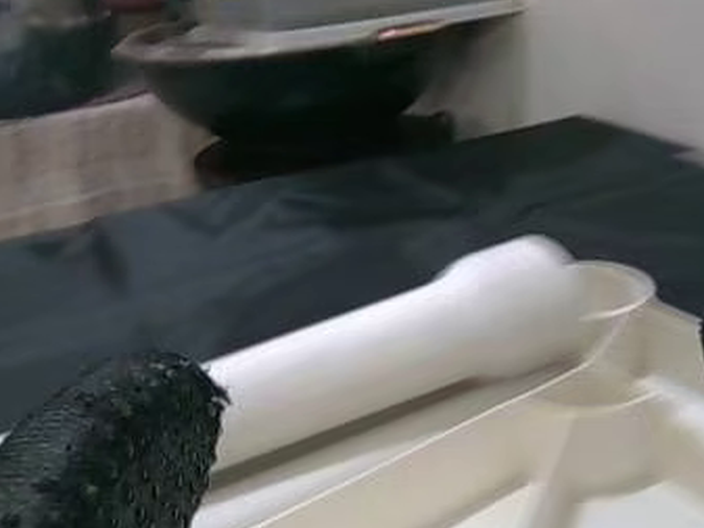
[request] Could you check if point <243, 109> is closer to the camera than 0.5 m?
[reply] no
[request] Is point <113, 449> out past 0.04 m from the camera?
[reply] yes
[request] Of the two, point <575, 40> and point <506, 197>, which one is farther back? Answer in a sentence.
[reply] Point <575, 40> is the more distant one.
[request] Say how much deeper point <92, 270> sits than point <377, 472>. Answer in a sentence.
[reply] Point <92, 270> is 0.272 m farther back.
[request] In the actual world, point <506, 197> is how far from point <243, 109>? Tell me briefly.
[reply] ~0.351 m
